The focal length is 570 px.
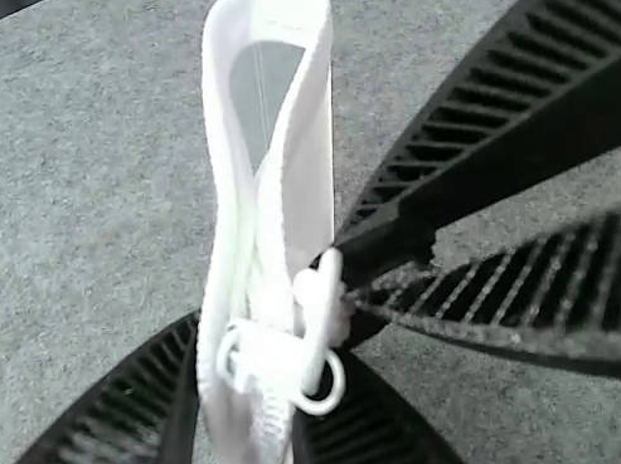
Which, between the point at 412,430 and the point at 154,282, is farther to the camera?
the point at 154,282

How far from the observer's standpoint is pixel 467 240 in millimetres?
341

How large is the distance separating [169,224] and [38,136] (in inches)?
5.08

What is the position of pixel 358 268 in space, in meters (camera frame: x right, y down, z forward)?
(0.009, 0.007, 0.113)

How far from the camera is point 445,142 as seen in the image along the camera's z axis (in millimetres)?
103

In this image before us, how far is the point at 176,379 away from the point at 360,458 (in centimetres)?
3.6

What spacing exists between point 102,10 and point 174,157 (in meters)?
0.167

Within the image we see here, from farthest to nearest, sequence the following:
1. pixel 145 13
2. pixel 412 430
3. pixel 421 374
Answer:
pixel 145 13, pixel 421 374, pixel 412 430

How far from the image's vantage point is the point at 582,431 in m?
0.291

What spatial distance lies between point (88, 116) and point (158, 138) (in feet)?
0.194

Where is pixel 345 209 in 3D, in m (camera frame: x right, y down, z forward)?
(0.022, -0.014, 0.354)

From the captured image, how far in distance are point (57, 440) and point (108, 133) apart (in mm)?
344

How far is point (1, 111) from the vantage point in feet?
1.348

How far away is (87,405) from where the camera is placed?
0.092 m

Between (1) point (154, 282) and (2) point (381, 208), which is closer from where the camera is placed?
(2) point (381, 208)

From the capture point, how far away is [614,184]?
0.353 metres

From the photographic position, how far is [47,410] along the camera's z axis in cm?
30.9

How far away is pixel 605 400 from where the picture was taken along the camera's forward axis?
11.70 inches

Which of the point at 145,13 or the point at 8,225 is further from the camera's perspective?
the point at 145,13

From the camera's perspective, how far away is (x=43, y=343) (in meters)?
0.326

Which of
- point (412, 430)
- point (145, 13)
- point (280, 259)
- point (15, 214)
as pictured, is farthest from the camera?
point (145, 13)

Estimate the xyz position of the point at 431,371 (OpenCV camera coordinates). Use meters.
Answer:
(0.063, 0.074, 0.308)

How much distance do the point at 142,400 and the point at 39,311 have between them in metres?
0.276
